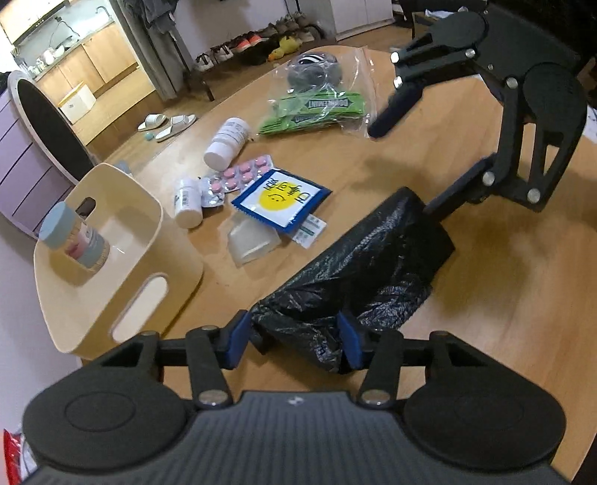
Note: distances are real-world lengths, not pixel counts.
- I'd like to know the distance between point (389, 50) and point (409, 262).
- 199.7 centimeters
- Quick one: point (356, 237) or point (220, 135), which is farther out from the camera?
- point (220, 135)
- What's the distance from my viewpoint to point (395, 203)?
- 18.1 centimeters
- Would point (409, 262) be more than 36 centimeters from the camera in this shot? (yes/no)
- no
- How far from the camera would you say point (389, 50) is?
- 147.5 centimeters
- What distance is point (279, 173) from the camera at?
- 25.3 centimeters
